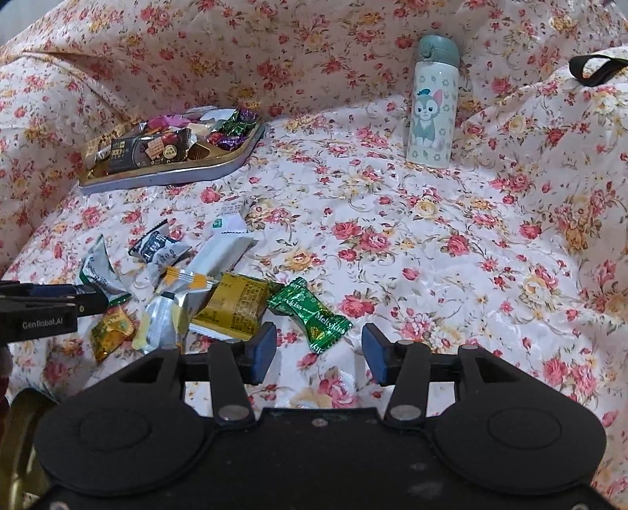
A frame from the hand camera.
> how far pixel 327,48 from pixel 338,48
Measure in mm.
16 millimetres
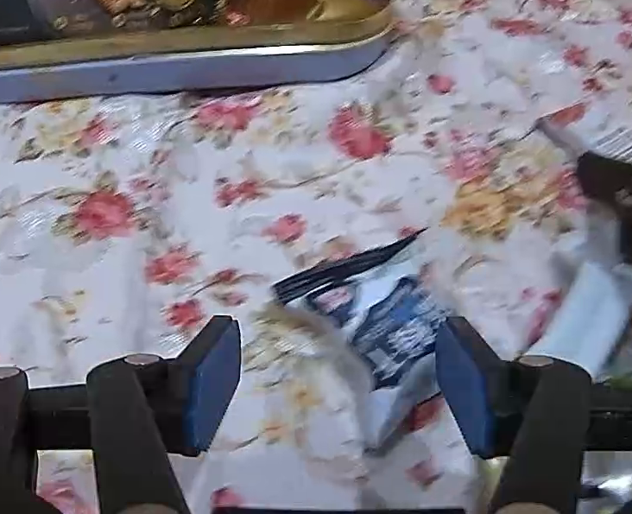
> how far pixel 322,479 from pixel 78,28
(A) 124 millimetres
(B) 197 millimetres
(B)
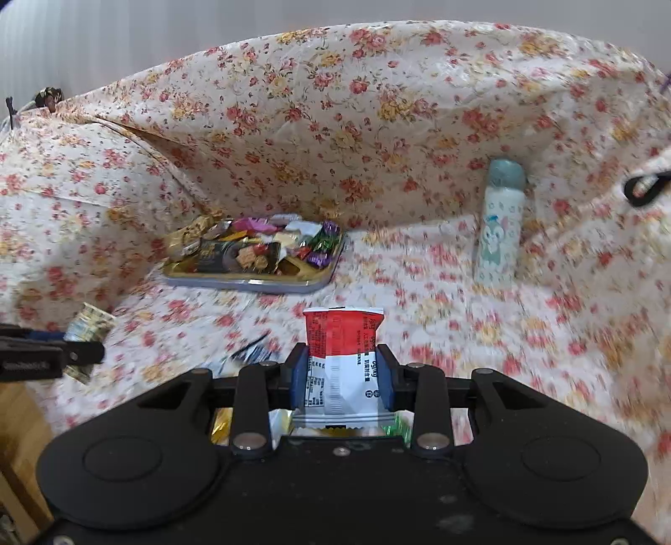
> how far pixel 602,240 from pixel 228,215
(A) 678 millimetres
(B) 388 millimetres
(A)
